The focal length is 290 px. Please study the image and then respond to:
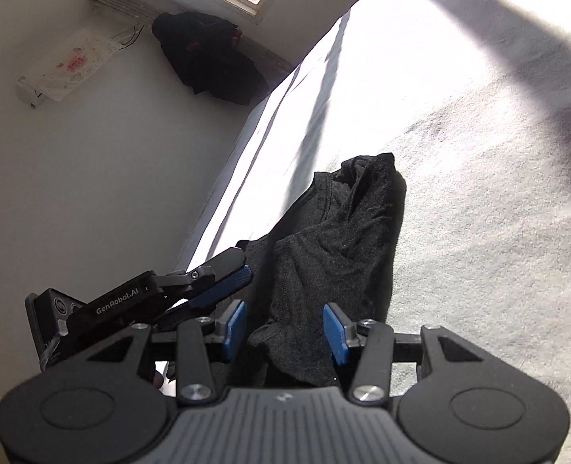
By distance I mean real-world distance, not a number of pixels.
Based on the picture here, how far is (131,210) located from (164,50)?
150.5 cm

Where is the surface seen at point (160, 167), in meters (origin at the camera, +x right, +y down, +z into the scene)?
(-0.869, -0.454, 1.885)

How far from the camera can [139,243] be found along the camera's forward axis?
1680mm

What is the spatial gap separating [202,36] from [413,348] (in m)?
2.494

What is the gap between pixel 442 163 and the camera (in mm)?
167

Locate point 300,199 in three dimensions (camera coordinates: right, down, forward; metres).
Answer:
(0.017, -0.037, 0.329)

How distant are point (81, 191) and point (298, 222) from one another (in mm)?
1818

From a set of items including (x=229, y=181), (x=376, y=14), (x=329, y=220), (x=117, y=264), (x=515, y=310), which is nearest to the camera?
(x=515, y=310)

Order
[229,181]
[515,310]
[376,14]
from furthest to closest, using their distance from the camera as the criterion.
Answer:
[229,181], [376,14], [515,310]

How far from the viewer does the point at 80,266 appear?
1.455m

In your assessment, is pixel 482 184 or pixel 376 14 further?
pixel 376 14

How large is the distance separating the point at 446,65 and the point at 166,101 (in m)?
2.327

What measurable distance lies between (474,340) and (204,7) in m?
2.802

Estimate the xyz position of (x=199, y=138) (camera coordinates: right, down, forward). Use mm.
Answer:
(-656, -716, 2110)

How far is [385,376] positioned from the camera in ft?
0.206

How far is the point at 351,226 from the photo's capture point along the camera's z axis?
215 mm

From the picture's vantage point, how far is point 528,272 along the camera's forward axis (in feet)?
0.295

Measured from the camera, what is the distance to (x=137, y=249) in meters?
1.662

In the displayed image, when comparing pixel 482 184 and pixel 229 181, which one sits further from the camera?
pixel 229 181

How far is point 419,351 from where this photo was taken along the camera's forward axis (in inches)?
3.26

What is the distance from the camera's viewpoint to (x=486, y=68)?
0.155 meters

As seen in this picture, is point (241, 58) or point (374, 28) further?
point (241, 58)

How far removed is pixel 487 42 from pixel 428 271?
200 mm
